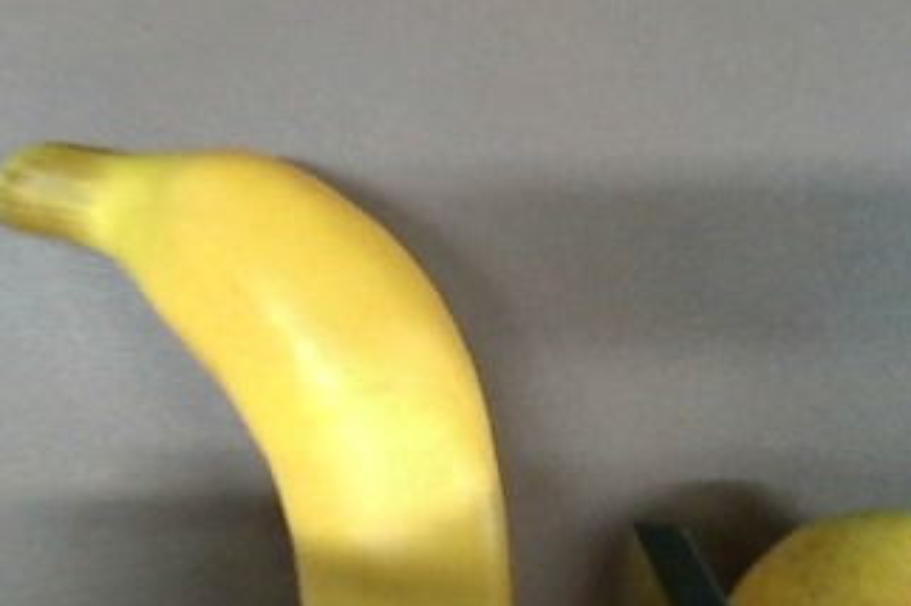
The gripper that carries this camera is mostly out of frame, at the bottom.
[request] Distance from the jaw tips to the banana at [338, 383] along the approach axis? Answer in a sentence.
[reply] In the pointing direction, the distance still to close between the jaws and the banana at [338, 383] is 7 mm.
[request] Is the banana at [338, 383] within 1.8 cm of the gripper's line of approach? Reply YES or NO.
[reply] NO
